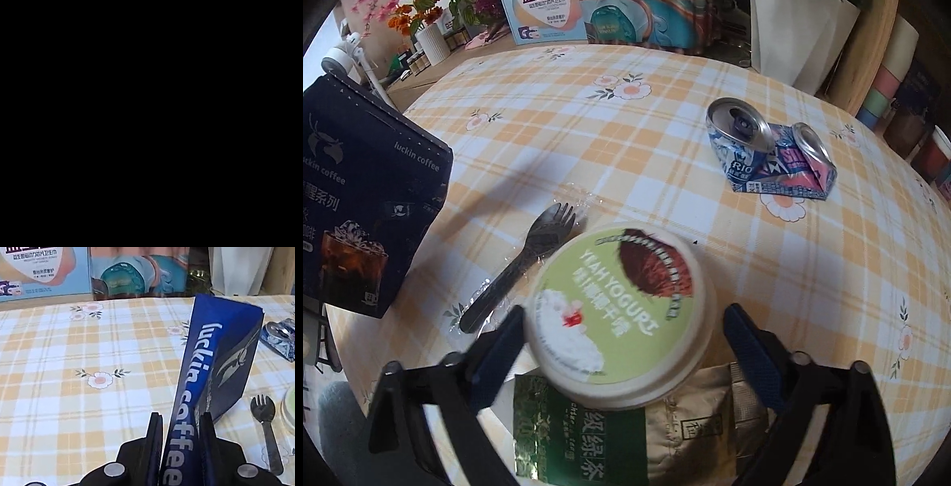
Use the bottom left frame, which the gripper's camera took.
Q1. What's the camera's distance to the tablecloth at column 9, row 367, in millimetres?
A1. 338 millimetres.

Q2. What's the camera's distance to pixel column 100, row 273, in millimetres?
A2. 493 millimetres.

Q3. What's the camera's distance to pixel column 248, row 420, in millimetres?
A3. 276 millimetres.

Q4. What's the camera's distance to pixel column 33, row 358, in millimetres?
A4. 355 millimetres.

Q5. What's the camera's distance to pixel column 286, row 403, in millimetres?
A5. 271 millimetres.

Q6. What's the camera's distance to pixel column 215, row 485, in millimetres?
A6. 71 millimetres.

